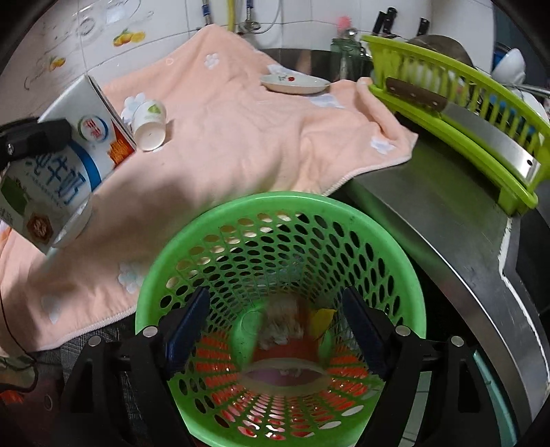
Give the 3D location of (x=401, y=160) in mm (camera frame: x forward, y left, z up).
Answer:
(234, -170, 98)

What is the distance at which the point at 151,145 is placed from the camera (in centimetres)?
27.3

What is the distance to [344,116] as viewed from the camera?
0.301 metres

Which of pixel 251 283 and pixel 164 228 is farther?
pixel 251 283

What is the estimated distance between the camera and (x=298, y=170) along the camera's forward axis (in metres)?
0.251

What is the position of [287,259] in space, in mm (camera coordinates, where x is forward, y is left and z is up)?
(318, -20, -38)

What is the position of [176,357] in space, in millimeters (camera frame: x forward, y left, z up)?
(64, 37, -47)

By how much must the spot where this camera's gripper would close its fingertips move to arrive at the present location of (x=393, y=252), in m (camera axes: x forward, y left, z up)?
(0.060, -0.119, 0.018)

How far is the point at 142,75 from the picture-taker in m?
0.382

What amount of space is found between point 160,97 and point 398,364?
2.197 ft

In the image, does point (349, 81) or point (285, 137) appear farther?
point (349, 81)

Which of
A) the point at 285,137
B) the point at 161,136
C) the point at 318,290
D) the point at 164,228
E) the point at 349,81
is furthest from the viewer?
the point at 349,81

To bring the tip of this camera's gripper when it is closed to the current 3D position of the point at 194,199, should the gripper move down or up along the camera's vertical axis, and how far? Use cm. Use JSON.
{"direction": "up", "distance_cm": 7.3}

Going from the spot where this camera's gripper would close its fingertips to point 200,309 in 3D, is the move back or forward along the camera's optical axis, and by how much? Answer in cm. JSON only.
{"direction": "back", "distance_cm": 3.5}

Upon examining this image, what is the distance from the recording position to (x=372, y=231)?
0.208m

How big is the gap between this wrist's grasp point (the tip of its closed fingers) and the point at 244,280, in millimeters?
207

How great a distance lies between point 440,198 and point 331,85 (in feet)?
1.336

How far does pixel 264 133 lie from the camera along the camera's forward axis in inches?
9.93

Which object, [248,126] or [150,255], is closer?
[150,255]

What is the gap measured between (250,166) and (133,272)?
192 millimetres

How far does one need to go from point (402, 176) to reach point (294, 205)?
0.470ft

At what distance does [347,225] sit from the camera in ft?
0.756

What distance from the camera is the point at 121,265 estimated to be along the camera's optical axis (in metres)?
0.204

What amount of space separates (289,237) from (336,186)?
3.75 inches

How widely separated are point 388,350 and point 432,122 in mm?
360

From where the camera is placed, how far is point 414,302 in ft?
0.509

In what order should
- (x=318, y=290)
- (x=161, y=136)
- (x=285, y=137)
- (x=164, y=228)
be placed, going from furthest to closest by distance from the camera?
(x=318, y=290), (x=161, y=136), (x=285, y=137), (x=164, y=228)
